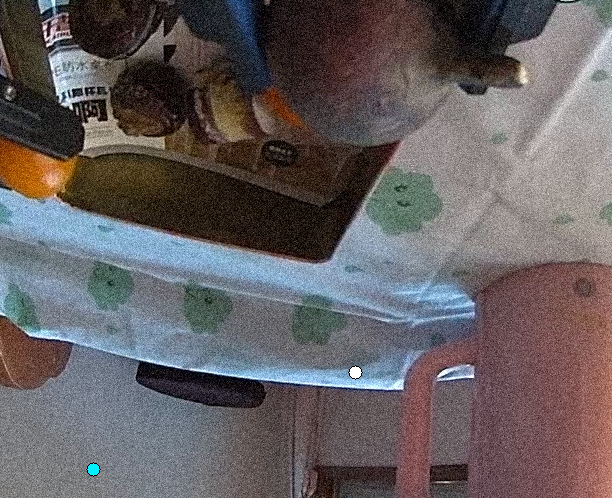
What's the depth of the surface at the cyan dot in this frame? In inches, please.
83.7 in.
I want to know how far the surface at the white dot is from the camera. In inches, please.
16.9 in.
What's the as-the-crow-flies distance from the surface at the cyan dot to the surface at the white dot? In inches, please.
89.7 in.
